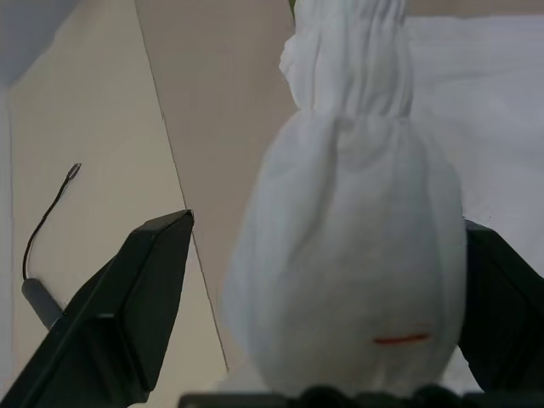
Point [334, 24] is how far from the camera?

Approximately 0.075 metres.

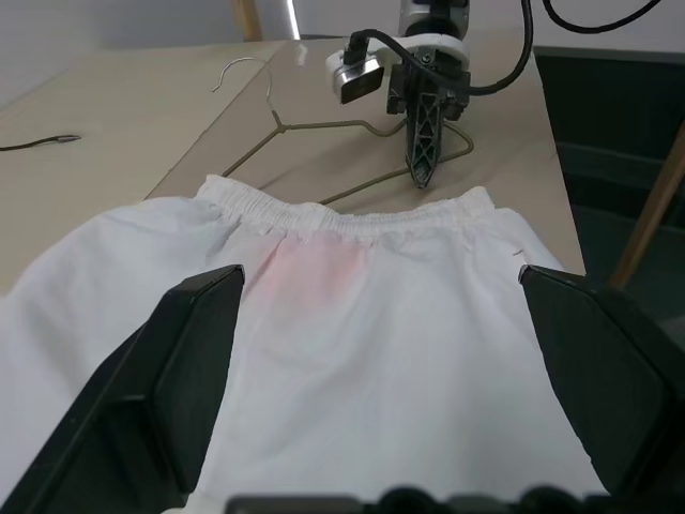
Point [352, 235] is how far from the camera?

Approximately 0.349 metres.

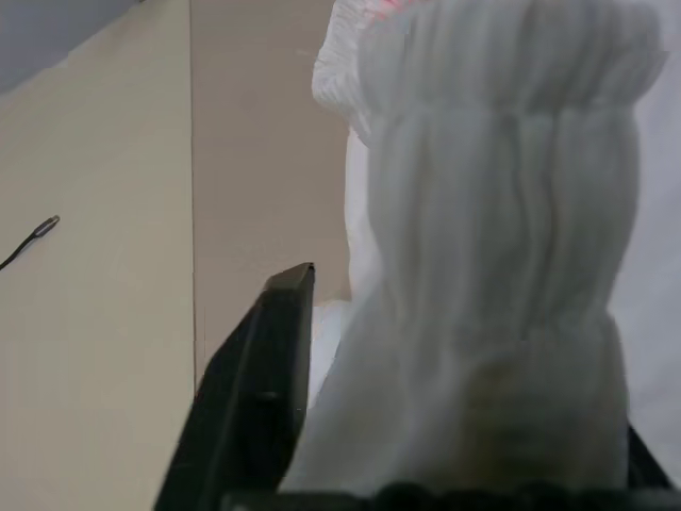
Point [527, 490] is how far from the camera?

Approximately 0.057 metres.

